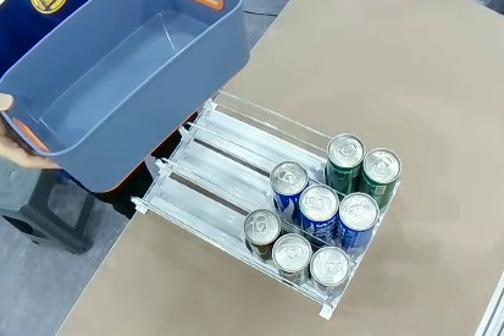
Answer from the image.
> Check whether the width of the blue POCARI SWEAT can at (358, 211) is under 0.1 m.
yes
